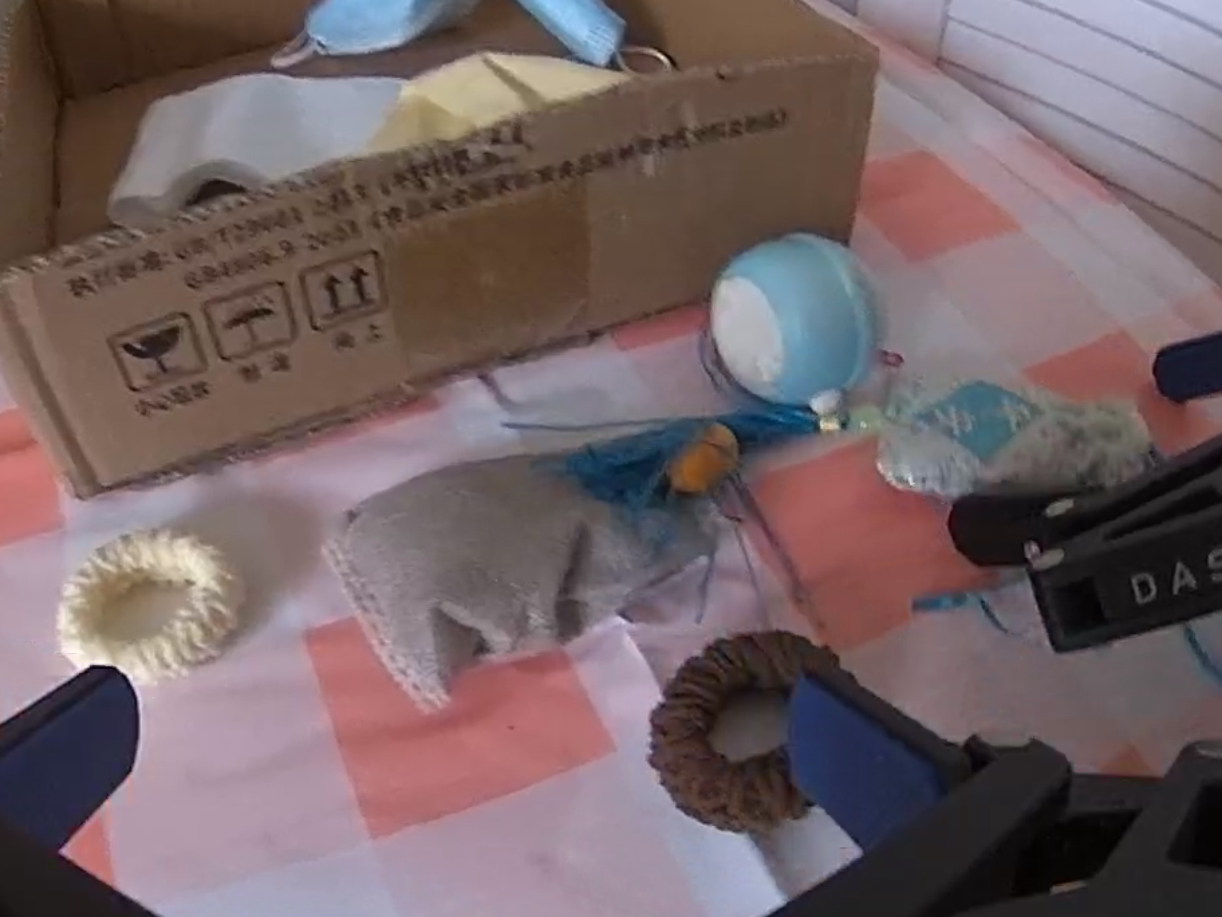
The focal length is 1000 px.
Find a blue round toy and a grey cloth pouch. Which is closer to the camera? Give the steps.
Blue round toy: pixel (792, 317), depth ≈ 24.6 cm
Grey cloth pouch: pixel (487, 558), depth ≈ 20.9 cm
Comparison: 20.9 < 24.6
Closer to the camera: grey cloth pouch
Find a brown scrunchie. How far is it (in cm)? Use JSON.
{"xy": [755, 794], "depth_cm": 18.0}
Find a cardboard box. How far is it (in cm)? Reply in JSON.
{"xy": [211, 334], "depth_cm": 24.0}
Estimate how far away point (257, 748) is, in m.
0.21
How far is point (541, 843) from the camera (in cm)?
19.3
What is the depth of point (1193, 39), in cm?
34.4
